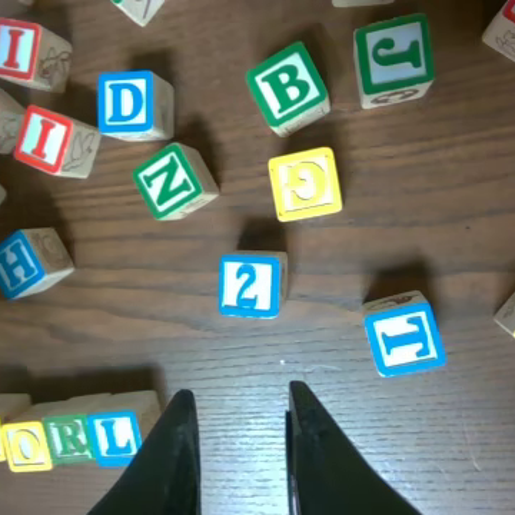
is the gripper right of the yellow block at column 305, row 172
No.

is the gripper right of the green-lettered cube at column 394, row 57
No.

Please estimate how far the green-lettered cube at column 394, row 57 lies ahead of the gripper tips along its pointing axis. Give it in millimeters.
146 millimeters.

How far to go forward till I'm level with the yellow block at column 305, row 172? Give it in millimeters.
138 millimeters.

